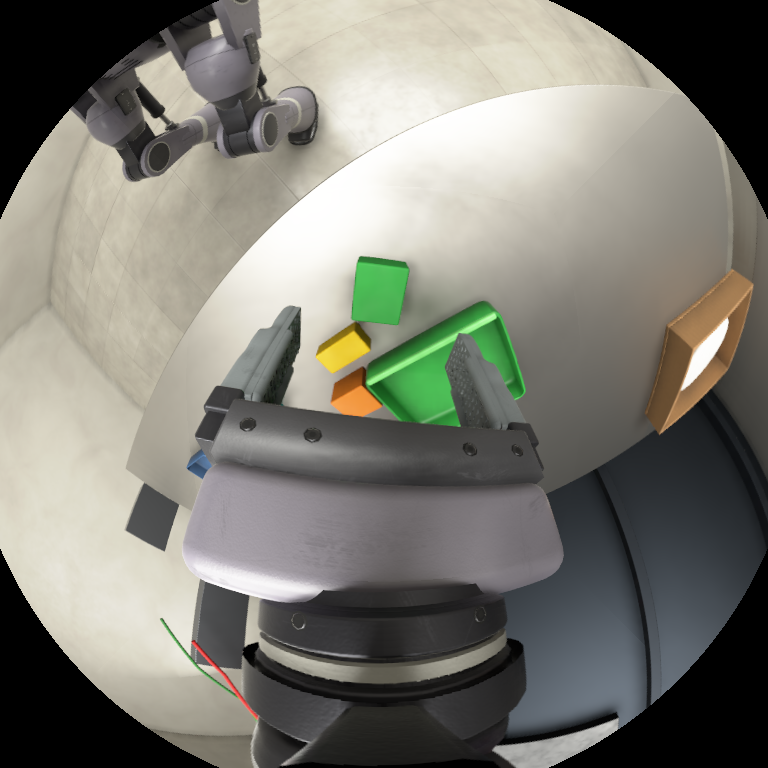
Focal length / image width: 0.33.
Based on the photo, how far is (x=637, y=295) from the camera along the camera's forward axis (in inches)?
7.52

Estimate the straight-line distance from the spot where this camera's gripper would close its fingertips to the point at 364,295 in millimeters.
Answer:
55

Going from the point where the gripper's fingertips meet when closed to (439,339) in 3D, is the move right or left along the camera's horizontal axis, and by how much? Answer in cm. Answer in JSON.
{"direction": "right", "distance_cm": 5.0}

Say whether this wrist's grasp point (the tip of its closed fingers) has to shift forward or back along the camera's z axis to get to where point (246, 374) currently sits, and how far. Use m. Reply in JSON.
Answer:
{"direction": "back", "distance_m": 0.066}

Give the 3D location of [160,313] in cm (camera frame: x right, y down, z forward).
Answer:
(-117.4, -37.0, 91.7)

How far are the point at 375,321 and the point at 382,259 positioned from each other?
52 millimetres

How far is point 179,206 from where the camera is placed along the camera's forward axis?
60.9cm

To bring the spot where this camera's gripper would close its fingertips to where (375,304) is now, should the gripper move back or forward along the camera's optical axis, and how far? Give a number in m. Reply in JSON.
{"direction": "forward", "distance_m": 0.041}

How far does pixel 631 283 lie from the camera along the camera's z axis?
0.183 meters

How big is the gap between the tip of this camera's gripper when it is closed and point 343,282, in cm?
8.5

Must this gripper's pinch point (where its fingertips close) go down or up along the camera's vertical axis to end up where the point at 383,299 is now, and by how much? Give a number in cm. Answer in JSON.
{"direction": "up", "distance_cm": 3.8}

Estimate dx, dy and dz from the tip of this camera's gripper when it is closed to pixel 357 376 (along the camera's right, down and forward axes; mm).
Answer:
(-23, 20, 102)

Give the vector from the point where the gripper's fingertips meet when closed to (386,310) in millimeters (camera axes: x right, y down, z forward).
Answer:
(5, -31, 44)

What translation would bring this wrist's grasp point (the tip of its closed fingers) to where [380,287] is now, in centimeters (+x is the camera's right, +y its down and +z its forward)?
(0.1, -4.5, 3.1)

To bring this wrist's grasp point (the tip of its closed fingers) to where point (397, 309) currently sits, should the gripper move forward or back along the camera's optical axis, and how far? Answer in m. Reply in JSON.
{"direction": "forward", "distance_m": 0.044}

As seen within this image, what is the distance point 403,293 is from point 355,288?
0.122 ft

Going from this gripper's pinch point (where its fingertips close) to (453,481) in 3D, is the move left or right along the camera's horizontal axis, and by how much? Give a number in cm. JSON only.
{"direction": "right", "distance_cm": 2.1}

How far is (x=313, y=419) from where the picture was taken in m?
0.065

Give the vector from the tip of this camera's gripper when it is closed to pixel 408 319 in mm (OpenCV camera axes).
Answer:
(26, -32, 78)
